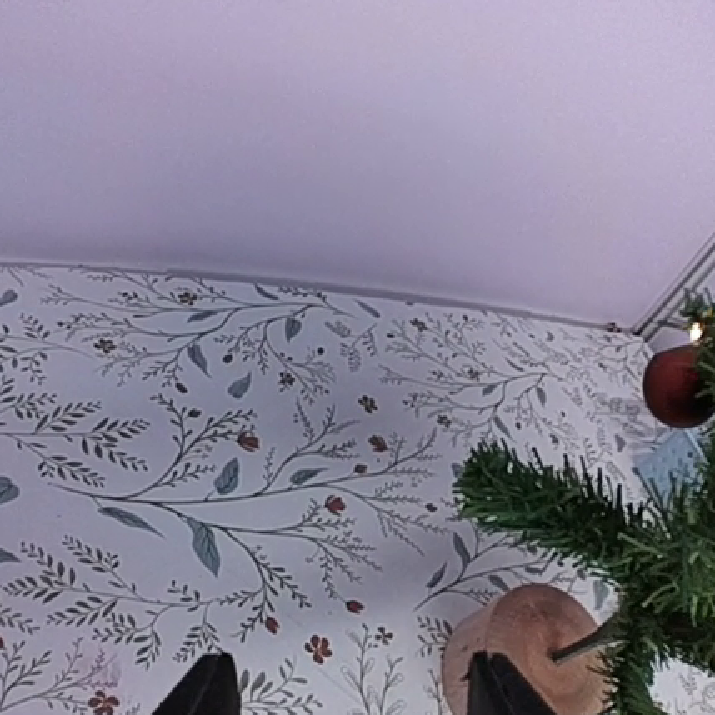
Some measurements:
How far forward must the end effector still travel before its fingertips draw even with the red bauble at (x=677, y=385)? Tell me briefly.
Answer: 18.8 cm or so.
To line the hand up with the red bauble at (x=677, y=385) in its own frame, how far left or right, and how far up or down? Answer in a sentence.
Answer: It's 17.6 cm to the right and 2.8 cm down.
